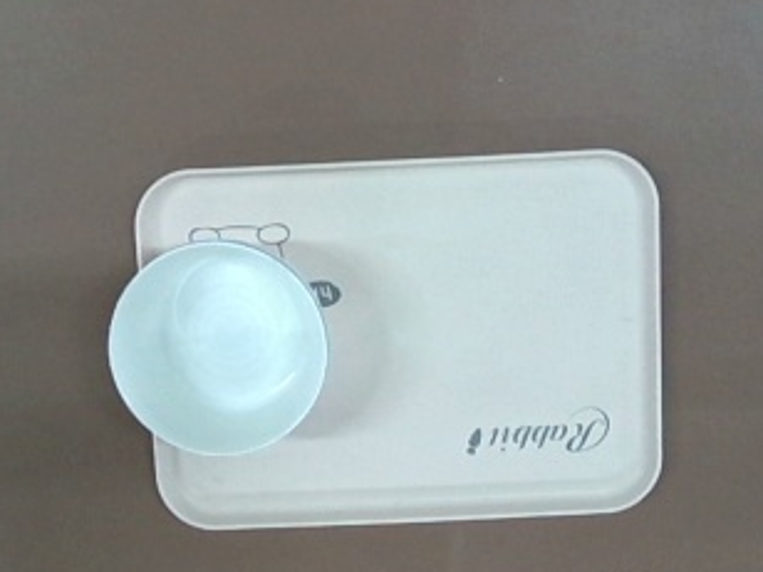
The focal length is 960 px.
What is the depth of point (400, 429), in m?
0.584
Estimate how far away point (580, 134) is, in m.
0.562
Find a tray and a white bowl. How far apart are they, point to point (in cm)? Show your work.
Tray: at (486, 288), depth ≈ 57.3 cm
White bowl: at (216, 328), depth ≈ 56.1 cm
Difference in the image plane ≈ 16.0 cm
Depth difference = 57.3 - 56.1 = 1.2 cm
Distance = sqrt(difference in the image plane^2 + depth difference^2) = sqrt(16.0^2 + 1.2^2) = 16.0 cm
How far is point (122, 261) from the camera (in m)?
0.575
